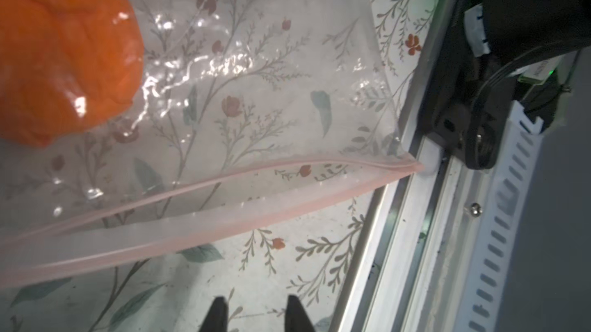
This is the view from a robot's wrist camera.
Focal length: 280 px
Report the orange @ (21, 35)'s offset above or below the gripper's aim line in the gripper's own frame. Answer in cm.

Up 8.0 cm

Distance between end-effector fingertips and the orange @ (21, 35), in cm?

Around 10.9 cm

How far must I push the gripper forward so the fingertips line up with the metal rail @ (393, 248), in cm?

Around 7.6 cm

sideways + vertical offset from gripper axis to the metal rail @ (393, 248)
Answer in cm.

Right 9.3 cm, down 4.9 cm

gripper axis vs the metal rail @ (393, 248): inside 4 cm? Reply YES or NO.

NO

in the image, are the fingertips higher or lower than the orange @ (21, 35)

Lower

